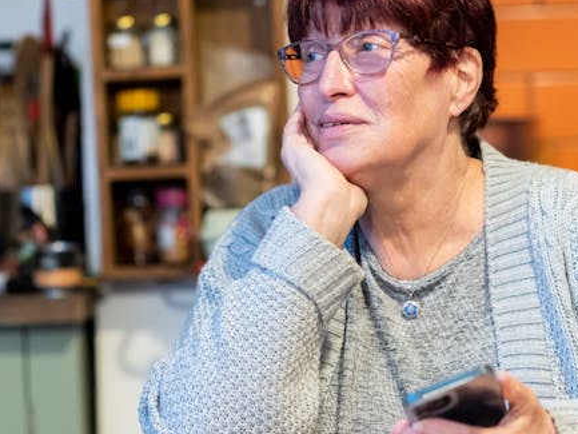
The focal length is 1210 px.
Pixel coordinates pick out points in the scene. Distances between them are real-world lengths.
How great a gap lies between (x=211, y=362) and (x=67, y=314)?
1012mm

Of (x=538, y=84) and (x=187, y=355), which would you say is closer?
(x=187, y=355)

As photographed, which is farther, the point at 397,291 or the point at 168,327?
the point at 168,327

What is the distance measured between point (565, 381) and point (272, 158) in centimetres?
107

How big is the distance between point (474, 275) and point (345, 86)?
27 centimetres

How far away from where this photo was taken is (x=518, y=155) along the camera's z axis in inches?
89.8

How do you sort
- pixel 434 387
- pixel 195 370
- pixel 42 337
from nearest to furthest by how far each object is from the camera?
pixel 434 387 → pixel 195 370 → pixel 42 337

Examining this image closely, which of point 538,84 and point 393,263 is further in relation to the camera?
point 538,84

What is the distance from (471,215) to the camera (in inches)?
56.1

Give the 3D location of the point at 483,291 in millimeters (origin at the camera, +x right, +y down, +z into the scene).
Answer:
(220, 85, 1379)

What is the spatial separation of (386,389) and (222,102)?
1.05 metres

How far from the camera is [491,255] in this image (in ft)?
4.49

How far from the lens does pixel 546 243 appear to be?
1.34 meters

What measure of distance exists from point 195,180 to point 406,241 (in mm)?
942

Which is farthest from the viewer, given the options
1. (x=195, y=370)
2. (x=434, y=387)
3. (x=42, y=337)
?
(x=42, y=337)

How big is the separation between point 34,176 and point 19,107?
0.15 meters

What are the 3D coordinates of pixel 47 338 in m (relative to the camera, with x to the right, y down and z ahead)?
(-0.45, 0.23, 2.26)

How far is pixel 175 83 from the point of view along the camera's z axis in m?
2.43

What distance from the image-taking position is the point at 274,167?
2.28 meters

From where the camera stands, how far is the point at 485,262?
1393 millimetres

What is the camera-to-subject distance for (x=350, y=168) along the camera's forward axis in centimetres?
135

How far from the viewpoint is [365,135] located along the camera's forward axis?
133 centimetres

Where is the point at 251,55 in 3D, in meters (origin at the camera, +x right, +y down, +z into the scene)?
(-0.08, -0.32, 2.43)
